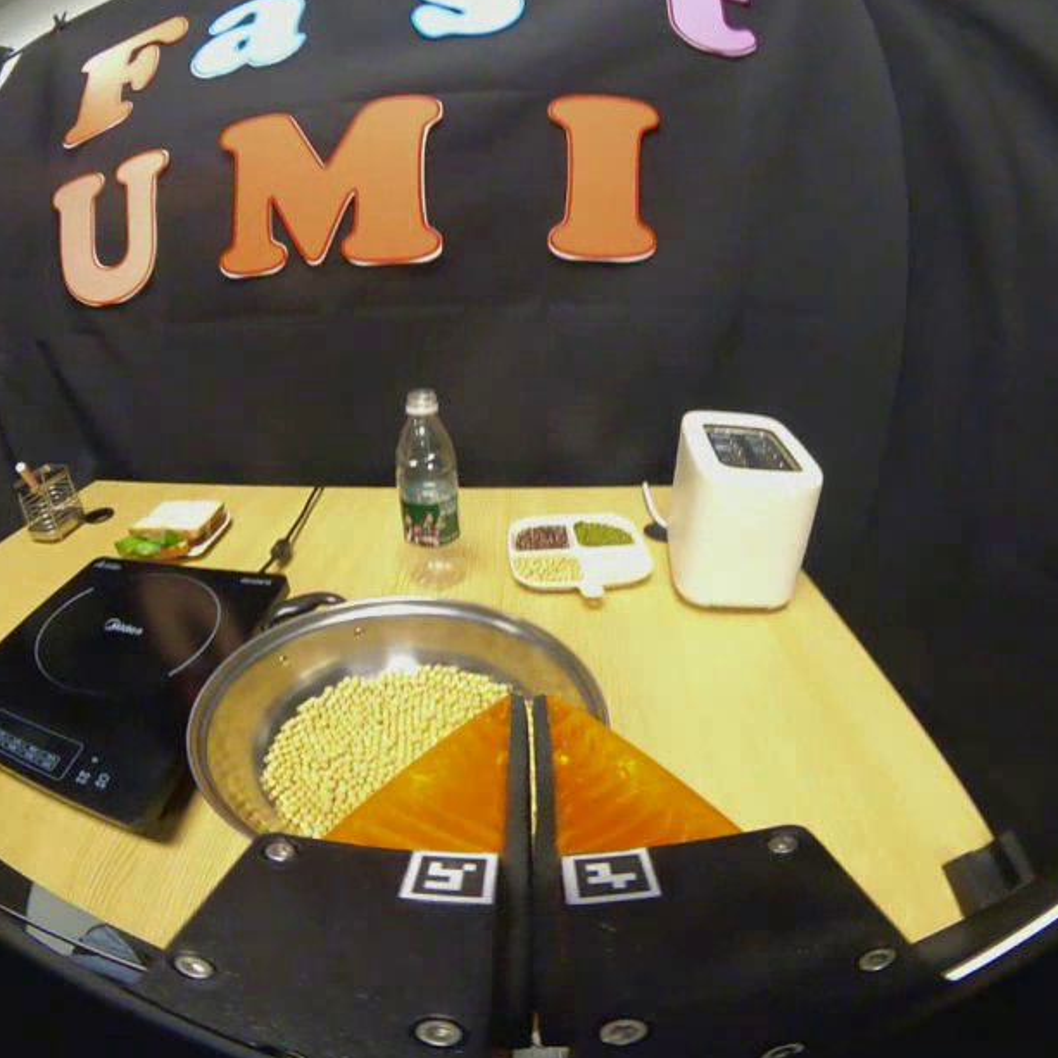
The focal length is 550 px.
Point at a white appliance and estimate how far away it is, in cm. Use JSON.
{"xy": [746, 470], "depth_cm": 46.8}
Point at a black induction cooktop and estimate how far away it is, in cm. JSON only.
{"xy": [109, 708], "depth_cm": 28.1}
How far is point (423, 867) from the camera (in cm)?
6.1
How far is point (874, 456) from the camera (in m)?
0.812
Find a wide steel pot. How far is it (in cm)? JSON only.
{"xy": [385, 634], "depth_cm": 39.4}
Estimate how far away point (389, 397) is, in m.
0.833
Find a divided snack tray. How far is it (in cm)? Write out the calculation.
Location: (554, 561)
Edge pixels: (508, 555), (649, 555)
Size in the image = 649 - 508 = 141 px
Actual size ≈ 15.6 cm
Depth = focal length × actual size / size in the image = 550 × 15.6 / 141 = 60.9 cm
